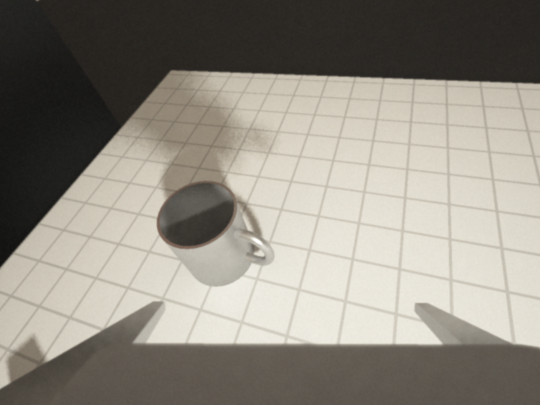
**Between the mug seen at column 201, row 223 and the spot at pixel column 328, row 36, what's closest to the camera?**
The mug seen at column 201, row 223.

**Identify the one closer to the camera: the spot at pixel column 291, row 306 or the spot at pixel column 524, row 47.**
The spot at pixel column 291, row 306.

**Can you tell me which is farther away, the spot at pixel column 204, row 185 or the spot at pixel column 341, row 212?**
The spot at pixel column 341, row 212.

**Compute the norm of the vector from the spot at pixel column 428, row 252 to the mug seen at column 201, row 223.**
26.1 centimeters.

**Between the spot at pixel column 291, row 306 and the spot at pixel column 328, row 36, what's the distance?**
254.1 centimeters.

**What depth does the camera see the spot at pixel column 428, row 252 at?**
33.1 centimeters.

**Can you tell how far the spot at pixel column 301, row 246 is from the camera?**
35.7 centimeters.

